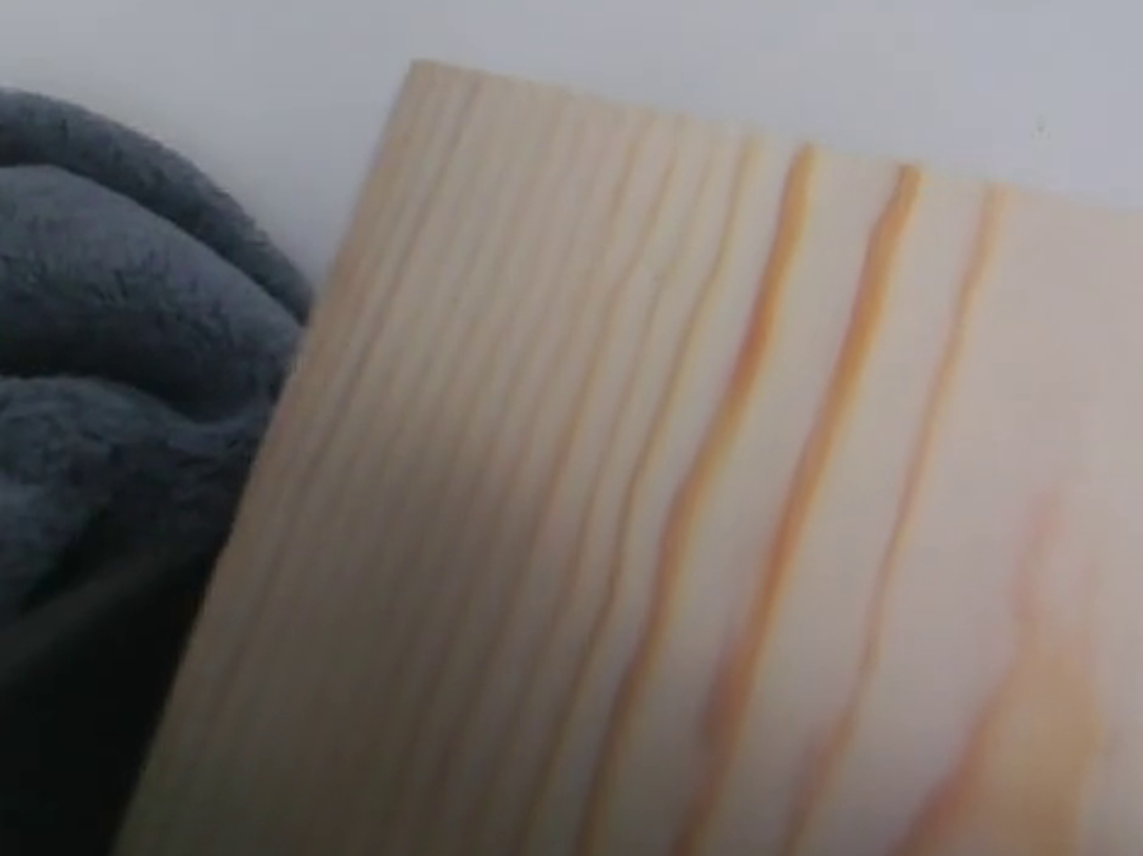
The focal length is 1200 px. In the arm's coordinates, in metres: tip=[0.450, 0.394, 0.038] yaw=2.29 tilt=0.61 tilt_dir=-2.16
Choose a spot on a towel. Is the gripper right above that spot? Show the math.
Towel: pixel (122, 317)
Where the gripper would land: (732, 690)
Gap right in the image: about -0.084 m
Gap up in the image: about 0.045 m
Image right, in the arm's axes = (cos(yaw), sin(yaw)) = (cos(2.29), sin(2.29)) = (-0.659, 0.752)
Image up, in the arm's axes = (-sin(yaw), cos(yaw)) = (-0.752, -0.659)
Move = gap right * image right + gap up * image up = -0.084 * (-0.659, 0.752) + 0.045 * (-0.752, -0.659) = (0.022, -0.093) m
Target = tip + move = (0.450, 0.394) + (0.022, -0.093) = (0.472, 0.301) m
Length of the move = sqrt(0.022^2 + (-0.093)^2) = 0.096 m
Lined up (within 0.02 m)? 0.096 >= 0.02, so no
